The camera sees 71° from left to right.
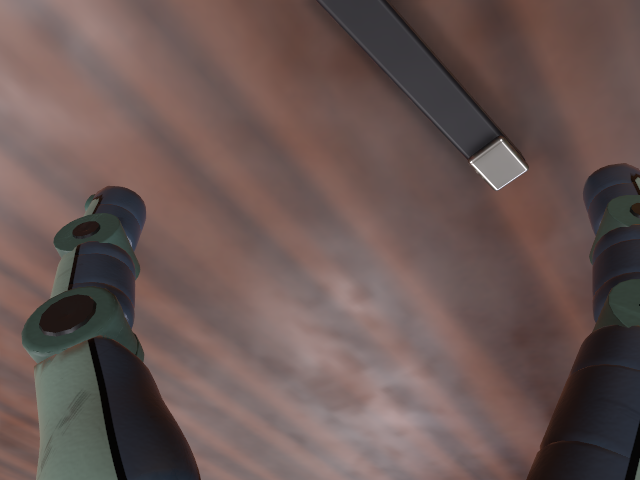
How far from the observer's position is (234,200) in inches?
8.28

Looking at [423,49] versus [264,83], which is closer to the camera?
[423,49]

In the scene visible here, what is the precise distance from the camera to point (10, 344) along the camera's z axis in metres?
0.293

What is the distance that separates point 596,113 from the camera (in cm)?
17.3

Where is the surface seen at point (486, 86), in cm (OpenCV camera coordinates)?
(6.3, -5.8, 17.0)

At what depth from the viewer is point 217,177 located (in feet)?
0.666

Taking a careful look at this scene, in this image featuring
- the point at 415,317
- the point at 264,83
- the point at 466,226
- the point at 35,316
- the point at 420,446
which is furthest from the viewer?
the point at 420,446

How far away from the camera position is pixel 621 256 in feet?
0.210

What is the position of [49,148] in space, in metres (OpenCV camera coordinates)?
(-0.120, -0.041, 0.200)

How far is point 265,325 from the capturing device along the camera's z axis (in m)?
0.264

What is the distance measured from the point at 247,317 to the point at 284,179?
3.83 inches

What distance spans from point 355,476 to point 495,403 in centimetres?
14.8

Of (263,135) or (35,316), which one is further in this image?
(263,135)

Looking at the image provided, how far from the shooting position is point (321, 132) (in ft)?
0.610

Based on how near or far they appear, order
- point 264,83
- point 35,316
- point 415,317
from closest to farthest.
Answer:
point 35,316, point 264,83, point 415,317

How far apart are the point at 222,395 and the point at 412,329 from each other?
14.5 cm

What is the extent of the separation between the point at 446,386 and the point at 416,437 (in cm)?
6.7

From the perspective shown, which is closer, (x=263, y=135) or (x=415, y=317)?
(x=263, y=135)

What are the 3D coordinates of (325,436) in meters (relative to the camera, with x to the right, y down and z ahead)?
(0.004, 0.148, 0.339)

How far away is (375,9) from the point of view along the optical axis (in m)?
0.147

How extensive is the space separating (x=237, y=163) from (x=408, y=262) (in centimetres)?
9.7

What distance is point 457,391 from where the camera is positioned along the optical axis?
292mm

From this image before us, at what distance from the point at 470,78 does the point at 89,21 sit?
5.62 inches
